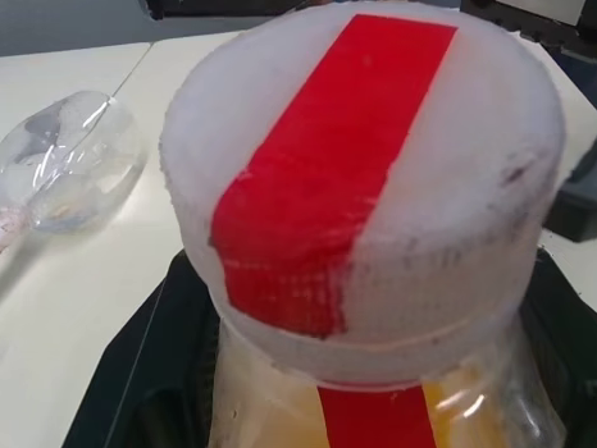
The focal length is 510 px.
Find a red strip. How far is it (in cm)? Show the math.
Pixel: (381, 437)
Endpoints: (331, 447), (430, 428)
Apparent size = sqrt((430 - 331)**2 + (447 - 428)**2) = 101 px
True size ~ 1.2 cm
Depth = focal length * true size / apparent size = 510 * 1.2 / 101 = 6.1 cm
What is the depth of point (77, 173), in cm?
30.6
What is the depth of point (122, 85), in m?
0.484
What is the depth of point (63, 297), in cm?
26.3
